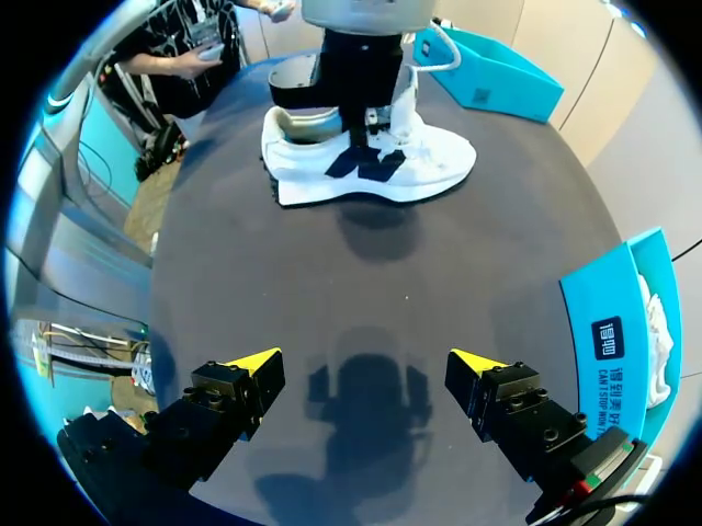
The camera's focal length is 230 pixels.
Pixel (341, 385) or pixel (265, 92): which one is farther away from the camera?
Pixel (265, 92)

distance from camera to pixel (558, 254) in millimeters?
272 millimetres

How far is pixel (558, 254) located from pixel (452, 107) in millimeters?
366 millimetres

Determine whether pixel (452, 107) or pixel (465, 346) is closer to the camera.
Pixel (465, 346)

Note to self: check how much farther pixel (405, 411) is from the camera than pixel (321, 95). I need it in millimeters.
56 millimetres

